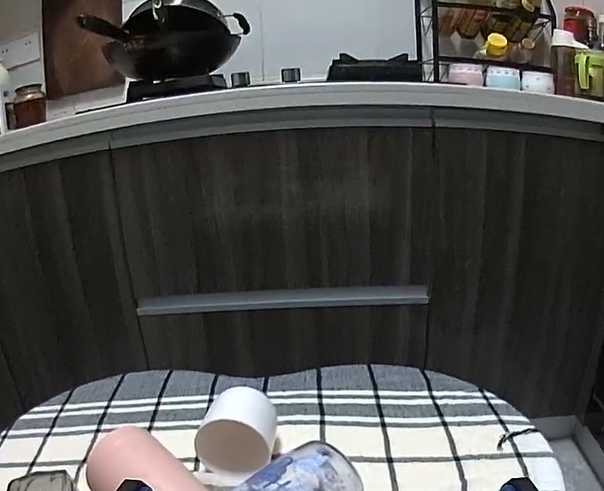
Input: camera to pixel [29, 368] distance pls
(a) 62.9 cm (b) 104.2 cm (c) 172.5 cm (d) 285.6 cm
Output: b
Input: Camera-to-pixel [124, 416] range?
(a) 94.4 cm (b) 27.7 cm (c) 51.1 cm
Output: c
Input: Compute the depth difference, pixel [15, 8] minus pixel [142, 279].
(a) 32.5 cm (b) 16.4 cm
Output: a
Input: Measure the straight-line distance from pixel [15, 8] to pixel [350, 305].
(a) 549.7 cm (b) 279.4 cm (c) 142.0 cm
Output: c
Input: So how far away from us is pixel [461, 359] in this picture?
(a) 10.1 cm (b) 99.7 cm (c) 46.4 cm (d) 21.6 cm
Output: b
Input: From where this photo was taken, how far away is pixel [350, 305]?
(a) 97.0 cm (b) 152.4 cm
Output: a
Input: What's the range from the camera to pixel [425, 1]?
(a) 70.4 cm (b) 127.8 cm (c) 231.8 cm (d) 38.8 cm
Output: b
